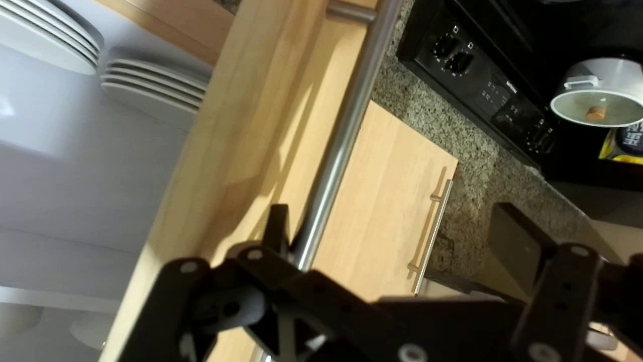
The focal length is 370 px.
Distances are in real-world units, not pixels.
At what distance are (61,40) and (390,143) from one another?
16.60 inches

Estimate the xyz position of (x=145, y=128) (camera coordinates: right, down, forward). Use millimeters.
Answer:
(-290, -86, 601)

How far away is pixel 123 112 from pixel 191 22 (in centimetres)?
26.4

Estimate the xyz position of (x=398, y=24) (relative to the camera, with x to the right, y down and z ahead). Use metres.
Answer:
(0.187, -0.396, 0.930)

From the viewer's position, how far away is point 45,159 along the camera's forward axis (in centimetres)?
53.2

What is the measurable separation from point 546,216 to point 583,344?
1643mm

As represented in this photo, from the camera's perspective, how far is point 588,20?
944mm

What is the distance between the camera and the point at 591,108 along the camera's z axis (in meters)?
1.107

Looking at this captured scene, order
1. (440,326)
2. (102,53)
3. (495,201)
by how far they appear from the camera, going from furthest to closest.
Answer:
1. (495,201)
2. (102,53)
3. (440,326)

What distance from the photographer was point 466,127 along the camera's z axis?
3.663 ft

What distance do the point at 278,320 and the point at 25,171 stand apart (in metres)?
0.591

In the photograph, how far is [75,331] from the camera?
0.451 m

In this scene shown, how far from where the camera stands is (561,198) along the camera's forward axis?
152.9 cm

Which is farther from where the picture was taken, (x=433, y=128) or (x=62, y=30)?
(x=433, y=128)

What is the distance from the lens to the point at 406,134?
581 mm

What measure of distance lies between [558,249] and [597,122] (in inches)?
49.77

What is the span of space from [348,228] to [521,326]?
460 millimetres

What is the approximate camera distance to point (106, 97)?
0.565 m

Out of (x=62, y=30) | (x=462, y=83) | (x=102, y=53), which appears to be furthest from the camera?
(x=462, y=83)

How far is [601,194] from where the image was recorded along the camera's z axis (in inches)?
50.98

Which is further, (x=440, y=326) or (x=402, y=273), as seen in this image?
(x=402, y=273)

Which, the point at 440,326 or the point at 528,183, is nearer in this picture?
the point at 440,326

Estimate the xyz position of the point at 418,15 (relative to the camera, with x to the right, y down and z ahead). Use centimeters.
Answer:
(23.5, -41.4, 92.0)
